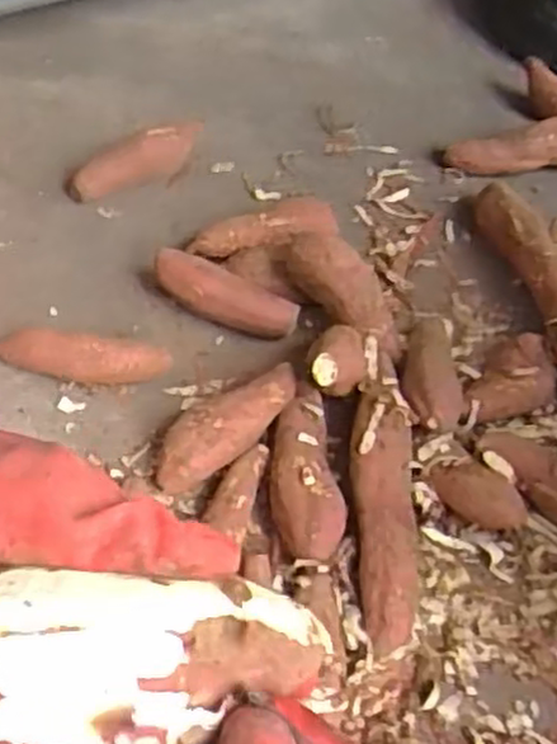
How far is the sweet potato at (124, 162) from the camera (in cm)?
102.6
